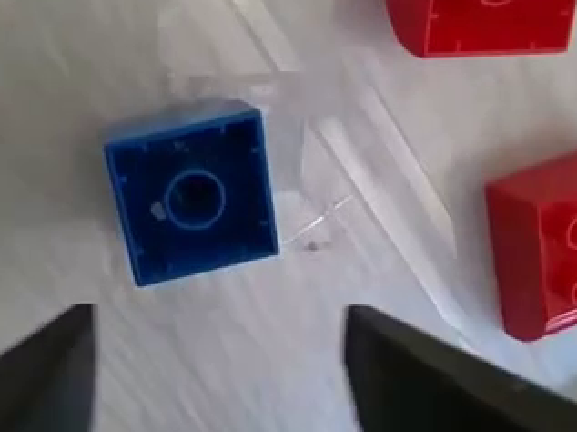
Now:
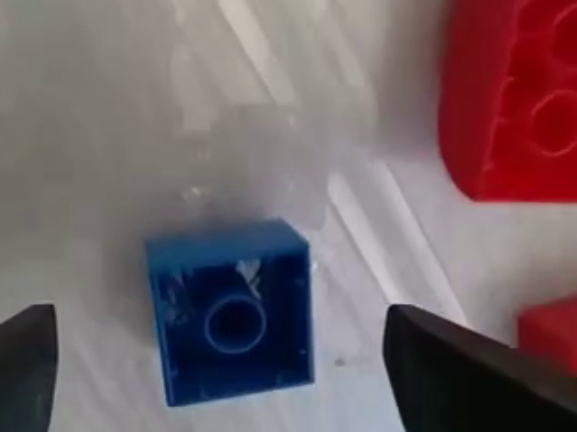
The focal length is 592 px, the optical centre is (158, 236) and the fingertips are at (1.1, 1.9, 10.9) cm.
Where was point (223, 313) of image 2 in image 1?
[181, 189]
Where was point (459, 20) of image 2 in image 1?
out of view
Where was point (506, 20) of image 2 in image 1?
out of view
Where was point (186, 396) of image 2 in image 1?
[153, 273]
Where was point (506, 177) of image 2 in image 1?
[451, 31]
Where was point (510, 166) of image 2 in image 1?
[454, 19]
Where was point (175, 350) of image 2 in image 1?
[138, 229]
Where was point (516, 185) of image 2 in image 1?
[461, 37]
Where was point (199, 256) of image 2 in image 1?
[153, 132]
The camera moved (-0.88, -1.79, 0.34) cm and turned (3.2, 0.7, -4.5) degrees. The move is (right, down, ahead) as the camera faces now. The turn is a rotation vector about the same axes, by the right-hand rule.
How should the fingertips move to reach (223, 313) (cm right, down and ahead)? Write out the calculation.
Match in image 1: (181, 189)
Lens distortion: small
With the camera's turn undone = (181, 189) rotated by (-3.2, -0.7, 4.5) degrees = (176, 224)
Disparity in y = 224 - 313 = -89 px
Pixels from centre = 224 - 236 = -12 px
Depth = (focal length · move down - pixels from centre · move ahead) / disparity = (592 · (-1.79) - (-12) · 0.34) / (-89) = (-1059.68 - (-4.08)) / (-89) = -1055.6 / (-89) = 11.9 cm
Right of the camera = (x - centre x) · depth / focal length = (223 - 158) · 11.9 / 592 = 1.3 cm
Down from the camera = (y - centre y) · depth / focal length = (313 - 236) · 11.9 / 592 = 1.5 cm
Offset = (right, down, depth) - fingertips = (1.3, 1.5, 11.9) - (1.1, 1.9, 10.9) = (0.2, -0.4, 1.0) cm
Between the fingers? maybe
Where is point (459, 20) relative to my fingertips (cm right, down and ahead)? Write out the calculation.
Match in image 1: out of view, so can't triangulate
Depth ≈ 12.2 cm
Right of the camera = (x - centre x) · depth / focal length = (459 - 158) · 12.2 / 592 = 6.2 cm
Down from the camera = (y - centre y) · depth / focal length = (20 - 236) · 12.2 / 592 = -4.5 cm
Offset = (right, down, depth) - fingertips = (6.2, -4.5, 12.2) - (1.1, 1.9, 10.9) = (5.1, -6.4, 1.3) cm
Between the fingers? no
